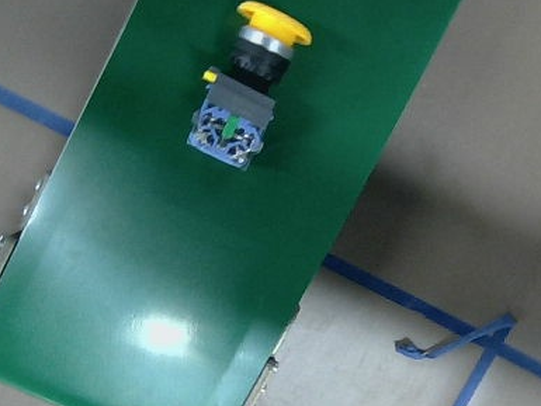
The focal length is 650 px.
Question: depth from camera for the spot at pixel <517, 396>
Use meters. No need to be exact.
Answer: 0.47 m

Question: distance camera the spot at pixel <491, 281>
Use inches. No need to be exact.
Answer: 18 in

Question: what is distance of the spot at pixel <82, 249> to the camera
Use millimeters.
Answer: 343 mm

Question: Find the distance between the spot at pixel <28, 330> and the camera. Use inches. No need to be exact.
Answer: 14 in

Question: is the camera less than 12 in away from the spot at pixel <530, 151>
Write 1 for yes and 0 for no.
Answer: 0

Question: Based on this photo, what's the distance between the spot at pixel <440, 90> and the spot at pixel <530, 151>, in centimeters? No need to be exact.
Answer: 8 cm

